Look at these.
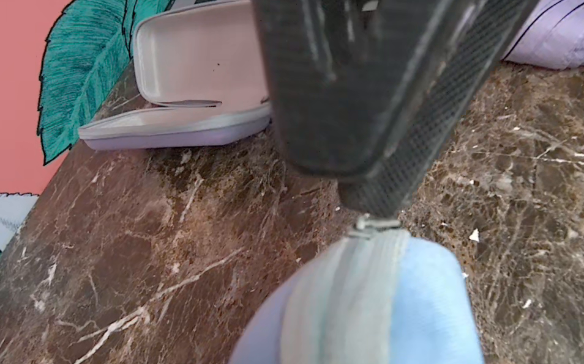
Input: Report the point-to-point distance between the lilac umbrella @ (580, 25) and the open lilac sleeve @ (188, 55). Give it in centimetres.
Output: 35.8 centimeters
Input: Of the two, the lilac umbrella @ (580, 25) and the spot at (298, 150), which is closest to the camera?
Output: the spot at (298, 150)
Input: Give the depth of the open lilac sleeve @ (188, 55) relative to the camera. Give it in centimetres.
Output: 46.0 centimeters
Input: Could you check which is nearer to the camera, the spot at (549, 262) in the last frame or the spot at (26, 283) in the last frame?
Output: the spot at (549, 262) in the last frame
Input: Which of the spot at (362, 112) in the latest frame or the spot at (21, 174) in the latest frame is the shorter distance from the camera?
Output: the spot at (362, 112) in the latest frame
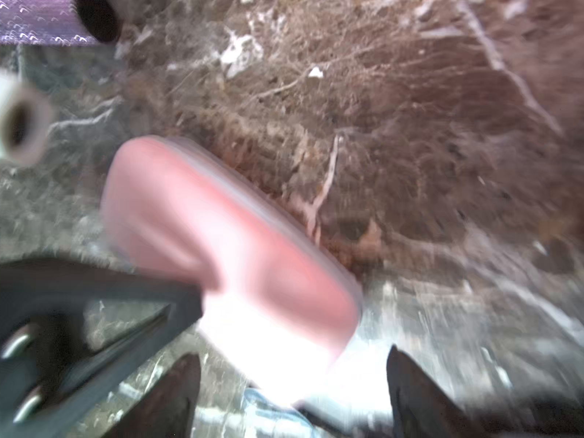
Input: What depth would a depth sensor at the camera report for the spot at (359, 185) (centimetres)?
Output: 15.0 centimeters
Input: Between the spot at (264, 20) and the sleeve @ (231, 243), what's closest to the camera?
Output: the sleeve @ (231, 243)
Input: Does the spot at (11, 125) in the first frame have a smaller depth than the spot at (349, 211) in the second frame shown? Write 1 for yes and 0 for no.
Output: 0
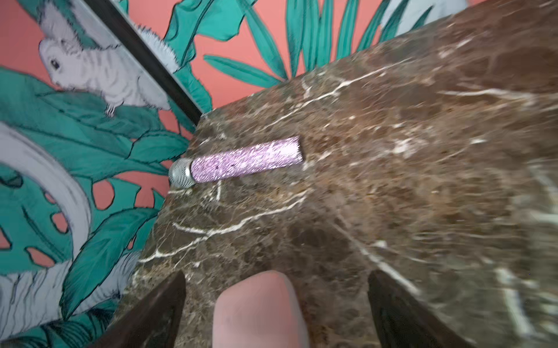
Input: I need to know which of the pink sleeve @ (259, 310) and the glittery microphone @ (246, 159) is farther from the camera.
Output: the glittery microphone
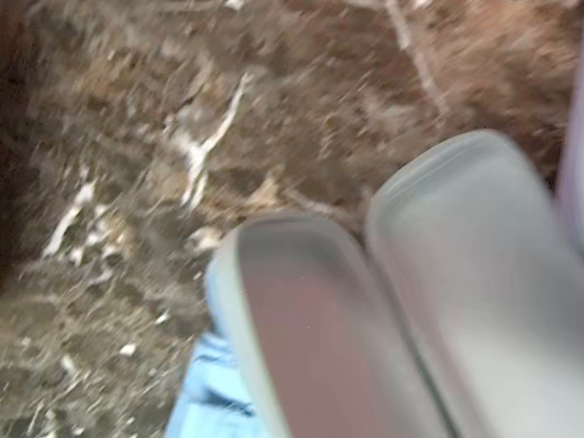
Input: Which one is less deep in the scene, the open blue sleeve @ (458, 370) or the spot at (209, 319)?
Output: the open blue sleeve @ (458, 370)
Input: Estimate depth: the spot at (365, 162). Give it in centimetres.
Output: 27.0 centimeters
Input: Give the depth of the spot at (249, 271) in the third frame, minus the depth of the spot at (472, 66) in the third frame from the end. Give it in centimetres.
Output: 9.2 centimeters
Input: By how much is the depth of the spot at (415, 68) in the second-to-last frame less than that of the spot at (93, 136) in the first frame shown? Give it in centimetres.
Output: 10.5 centimeters
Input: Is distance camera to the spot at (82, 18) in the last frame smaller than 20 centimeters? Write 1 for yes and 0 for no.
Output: 0
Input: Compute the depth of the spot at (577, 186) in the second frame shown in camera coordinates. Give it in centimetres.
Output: 11.8 centimeters
